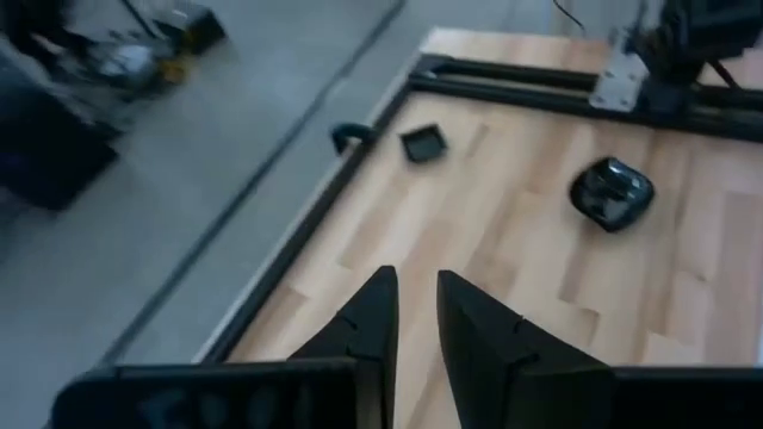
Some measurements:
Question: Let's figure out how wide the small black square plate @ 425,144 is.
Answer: 58 millimetres

